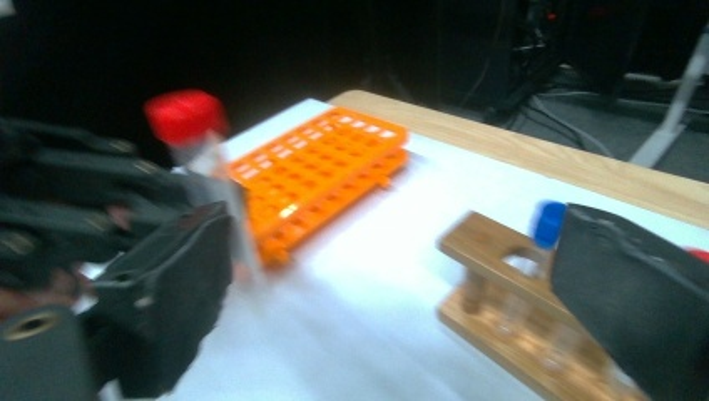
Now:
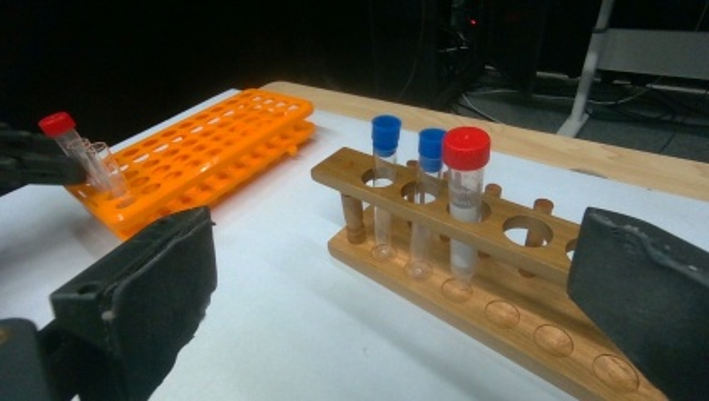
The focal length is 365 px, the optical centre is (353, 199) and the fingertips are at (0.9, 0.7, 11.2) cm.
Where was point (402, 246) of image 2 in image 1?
[534, 330]
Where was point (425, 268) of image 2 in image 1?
[562, 361]
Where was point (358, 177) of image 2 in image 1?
[496, 258]
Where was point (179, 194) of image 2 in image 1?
[274, 231]
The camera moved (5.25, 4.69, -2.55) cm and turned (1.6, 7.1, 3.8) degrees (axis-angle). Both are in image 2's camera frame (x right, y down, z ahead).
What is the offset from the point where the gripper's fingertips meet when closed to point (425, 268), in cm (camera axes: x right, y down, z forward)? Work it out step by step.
In image 1: (562, 361)
Lens distortion: small
Without the rotation = (562, 361) rotated by (-1.6, -7.1, -3.8) degrees = (518, 351)
Parallax in x = 518 - 425 = 93 px
Pixels from centre = 518 - 353 = 165 px
Depth = (focal length × move right - pixels from centre × move ahead) / parallax = (365 × 5.25 - 165 × (-2.55)) / 93 = (1916.25 - (-420.75)) / 93 = 2337 / 93 = 25.1 cm
Right of the camera = (x - centre x) × depth / focal length = (425 - 353) × 25.1 / 365 = 5.0 cm
Down from the camera = (y - centre y) × depth / focal length = (268 - 199) × 25.1 / 365 = 4.7 cm
From the fingertips = (right, down, depth) - fingertips = (5.0, 4.7, 25.1) - (0.9, 0.7, 11.2) = (4.1, 4.0, 13.9) cm
Would closing now pinch that exact spot? no
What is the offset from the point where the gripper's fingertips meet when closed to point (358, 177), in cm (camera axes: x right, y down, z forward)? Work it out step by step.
In image 1: (496, 258)
Lens distortion: small
Without the rotation = (496, 258) rotated by (-1.6, -7.1, -3.8) degrees = (450, 258)
Parallax in x = 450 - 358 = 92 px
Pixels from centre = 450 - 353 = 97 px
Depth = (focal length × move right - pixels from centre × move ahead) / parallax = (365 × 5.25 - 97 × (-2.55)) / 92 = (1916.25 - (-247.35)) / 92 = 2163.6 / 92 = 23.5 cm
Right of the camera = (x - centre x) × depth / focal length = (358 - 353) × 23.5 / 365 = 0.3 cm
Down from the camera = (y - centre y) × depth / focal length = (177 - 199) × 23.5 / 365 = -1.4 cm
From the fingertips = (right, down, depth) - fingertips = (0.3, -1.4, 23.5) - (0.9, 0.7, 11.2) = (-0.6, -2.1, 12.3) cm
Would closing now pinch that exact spot? no
